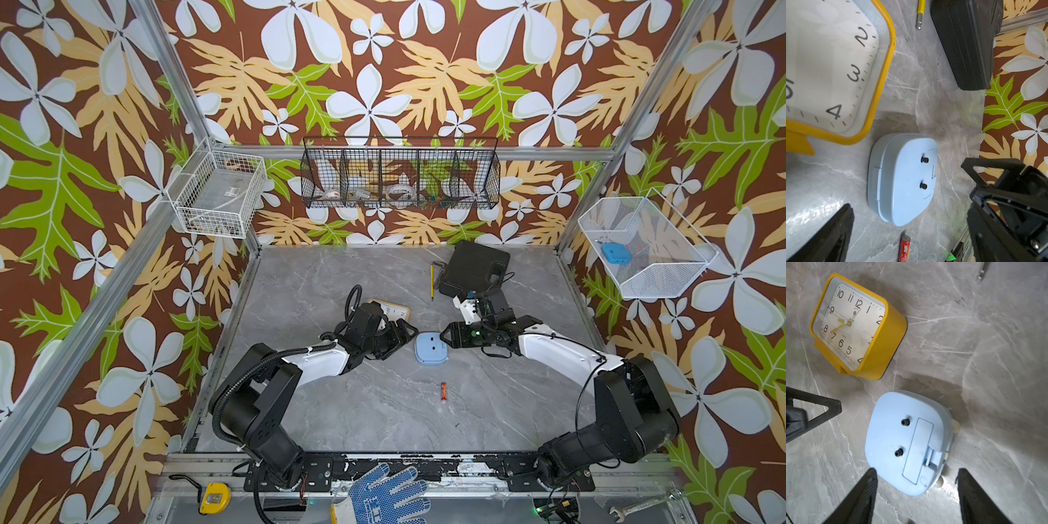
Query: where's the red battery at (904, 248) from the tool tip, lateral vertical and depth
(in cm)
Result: Left: 0.8 cm, then down: 15.1 cm, then forward: 5.4 cm.
